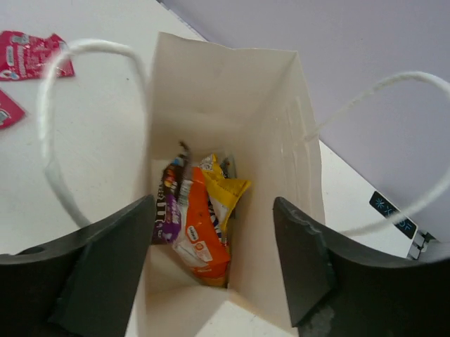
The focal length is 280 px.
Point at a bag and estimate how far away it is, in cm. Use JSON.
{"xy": [238, 102], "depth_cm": 27.6}
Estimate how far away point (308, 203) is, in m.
0.192
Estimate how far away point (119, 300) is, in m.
0.097
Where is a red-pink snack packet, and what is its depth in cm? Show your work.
Location: (25, 53)
Opposite edges: (33, 36), (33, 78)
Size in pixels = 78 - 36 = 42 px
Actual size ~ 6.9 cm
Distance from the camera = focal length * actual size / size in pixels = 280 * 6.9 / 42 = 46.0 cm
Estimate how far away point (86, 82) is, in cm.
44.8
